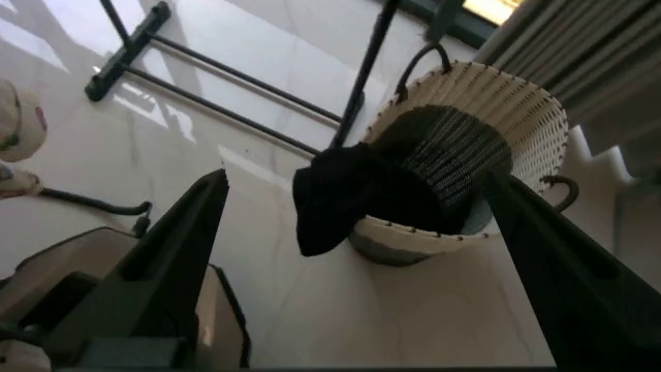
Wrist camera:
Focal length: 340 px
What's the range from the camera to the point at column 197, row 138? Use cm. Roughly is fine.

Around 93 cm.

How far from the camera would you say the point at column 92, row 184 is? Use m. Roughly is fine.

Around 0.86 m.

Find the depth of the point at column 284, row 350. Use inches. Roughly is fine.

Around 31 in.

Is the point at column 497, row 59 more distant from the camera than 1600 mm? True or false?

False.

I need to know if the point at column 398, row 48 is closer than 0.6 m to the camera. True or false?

False.

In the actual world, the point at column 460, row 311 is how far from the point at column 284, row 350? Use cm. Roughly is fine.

Around 47 cm.

